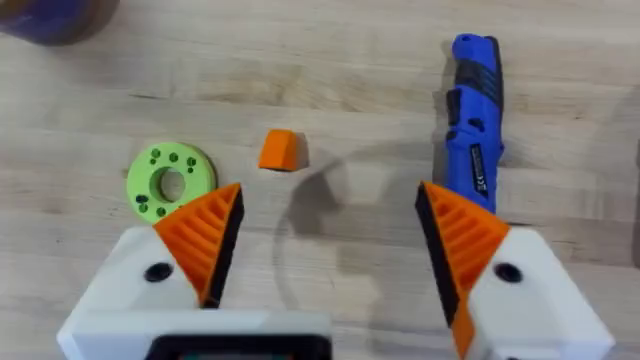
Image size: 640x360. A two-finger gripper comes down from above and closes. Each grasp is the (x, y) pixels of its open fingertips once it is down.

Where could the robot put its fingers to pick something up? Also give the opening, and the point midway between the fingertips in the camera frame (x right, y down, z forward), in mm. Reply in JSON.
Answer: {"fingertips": [[255, 148], [302, 149]], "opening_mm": 44, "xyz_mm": [-41, -23, 333]}

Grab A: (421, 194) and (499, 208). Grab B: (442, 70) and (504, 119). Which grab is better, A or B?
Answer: B

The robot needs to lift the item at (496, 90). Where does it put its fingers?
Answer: [[434, 121], [504, 125]]

